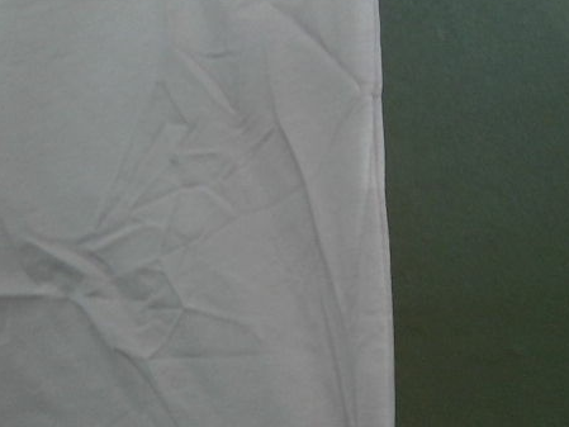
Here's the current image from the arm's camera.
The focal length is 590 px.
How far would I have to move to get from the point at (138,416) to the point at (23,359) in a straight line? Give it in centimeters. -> about 6.6 centimeters
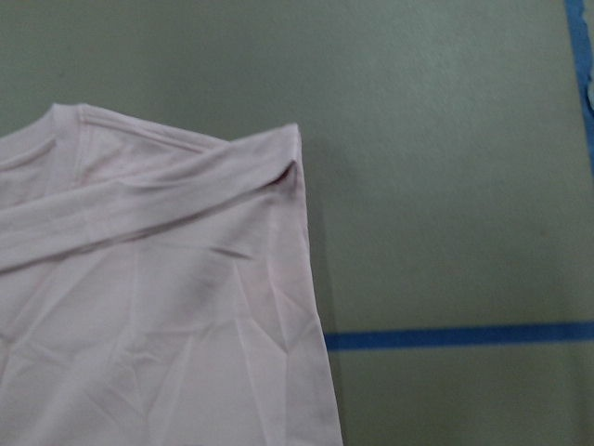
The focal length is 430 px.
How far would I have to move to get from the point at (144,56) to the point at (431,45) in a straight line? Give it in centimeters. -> about 18.2 centimeters
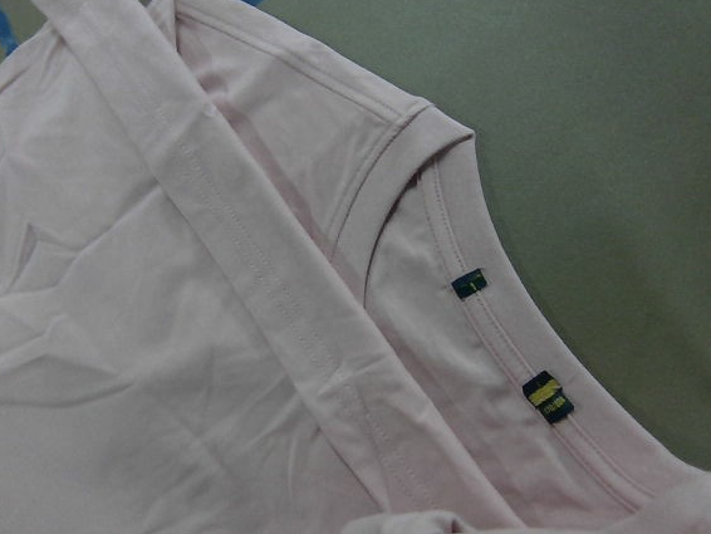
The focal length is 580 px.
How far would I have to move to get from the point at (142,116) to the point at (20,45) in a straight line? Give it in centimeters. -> about 8.4 centimeters
